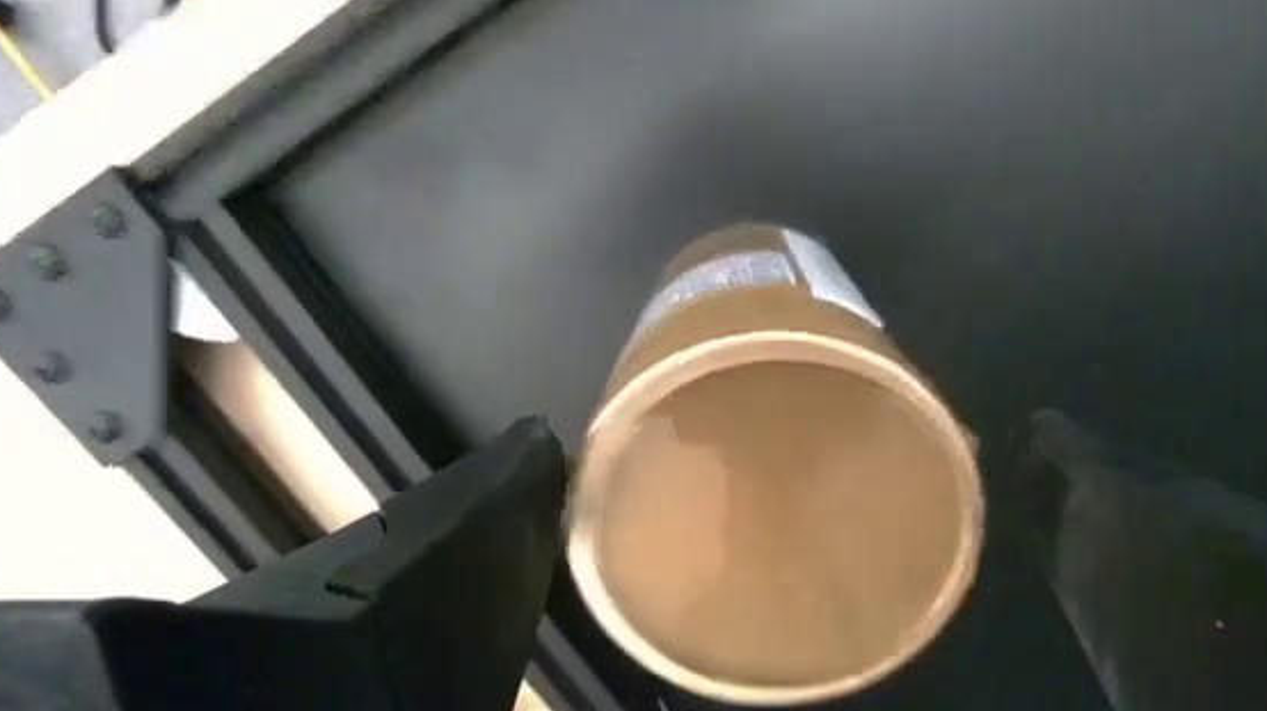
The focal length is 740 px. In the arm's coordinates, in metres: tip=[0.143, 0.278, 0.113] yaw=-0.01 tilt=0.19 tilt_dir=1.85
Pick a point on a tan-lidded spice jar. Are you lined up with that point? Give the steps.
Tan-lidded spice jar: at (774, 501)
Spot straight below the gripper: (791, 455)
Error right in the picture ≈ -0.003 m
Error up in the picture ≈ -0.008 m
Picture right, in the arm's axes = (cos(yaw), sin(yaw)) = (cos(-0.01), sin(-0.01)) = (1.000, -0.010)
Picture up, in the arm's axes = (-sin(yaw), cos(yaw)) = (0.010, 1.000)
Move = error right · picture right + error up · picture up = -0.003 · (1.000, -0.010) + (-0.008) · (0.010, 1.000) = (-0.003, -0.008) m
Goal = tip + move = (0.143, 0.278) + (-0.003, -0.008) = (0.140, 0.270) m
Length of the move = √((-0.003)² + (-0.008)²) = 0.009 m
Lined up (within 0.02 m)? 0.009 < 0.02, so yes
